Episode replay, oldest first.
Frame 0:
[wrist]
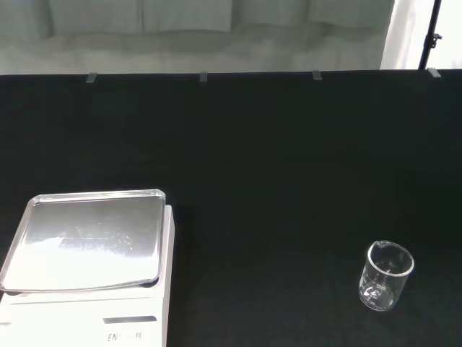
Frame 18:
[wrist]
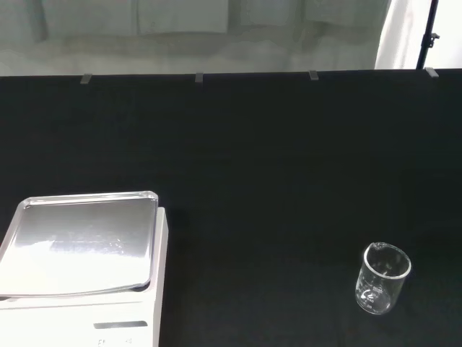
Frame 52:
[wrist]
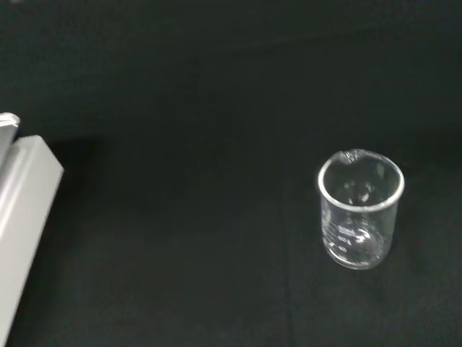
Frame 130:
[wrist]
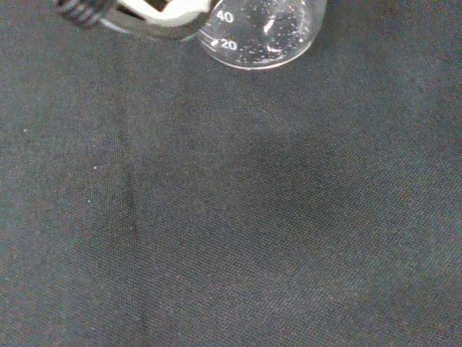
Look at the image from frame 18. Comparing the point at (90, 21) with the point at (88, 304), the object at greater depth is the point at (90, 21).
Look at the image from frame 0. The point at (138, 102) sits 96 centimeters from the camera.
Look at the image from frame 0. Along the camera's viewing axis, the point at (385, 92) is 99 centimeters out.
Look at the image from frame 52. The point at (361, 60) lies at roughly 52 centimeters from the camera.
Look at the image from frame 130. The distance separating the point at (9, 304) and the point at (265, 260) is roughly 8 centimeters.
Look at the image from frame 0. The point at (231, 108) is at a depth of 95 centimeters.
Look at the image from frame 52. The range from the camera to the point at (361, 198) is 34 centimeters.
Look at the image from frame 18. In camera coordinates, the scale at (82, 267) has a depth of 53 centimeters.
